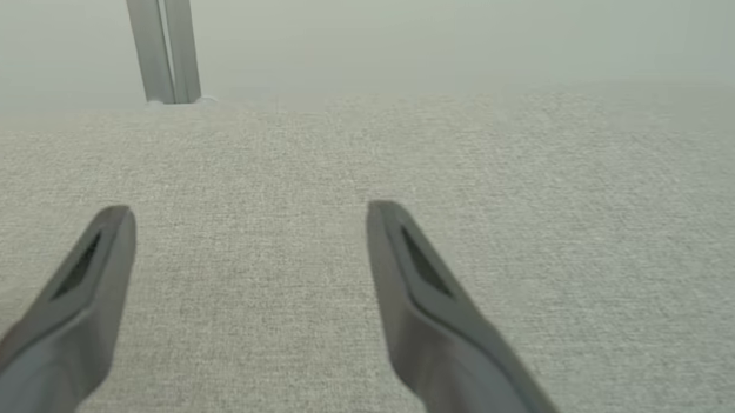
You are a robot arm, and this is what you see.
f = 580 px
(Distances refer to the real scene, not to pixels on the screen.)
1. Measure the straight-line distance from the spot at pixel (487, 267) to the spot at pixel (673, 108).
24 cm
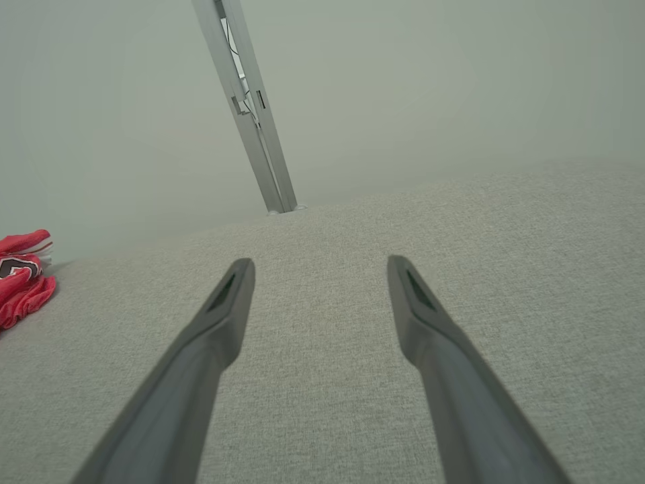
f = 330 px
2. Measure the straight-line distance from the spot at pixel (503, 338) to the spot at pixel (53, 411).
35 cm
